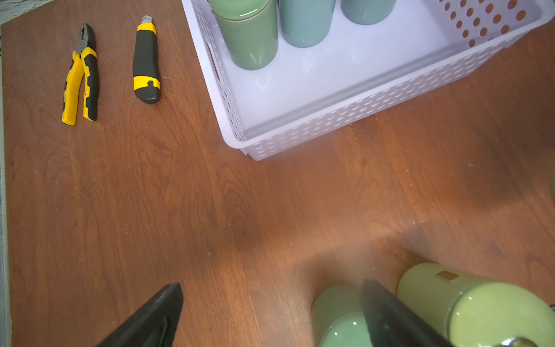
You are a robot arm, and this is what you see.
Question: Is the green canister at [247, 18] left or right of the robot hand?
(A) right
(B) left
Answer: (B) left

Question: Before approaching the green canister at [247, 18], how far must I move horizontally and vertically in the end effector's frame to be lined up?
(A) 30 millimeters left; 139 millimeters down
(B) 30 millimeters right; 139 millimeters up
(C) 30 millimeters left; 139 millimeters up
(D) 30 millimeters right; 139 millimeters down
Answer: (C) 30 millimeters left; 139 millimeters up

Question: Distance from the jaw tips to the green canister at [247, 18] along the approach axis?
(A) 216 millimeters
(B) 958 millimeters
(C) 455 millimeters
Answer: (A) 216 millimeters

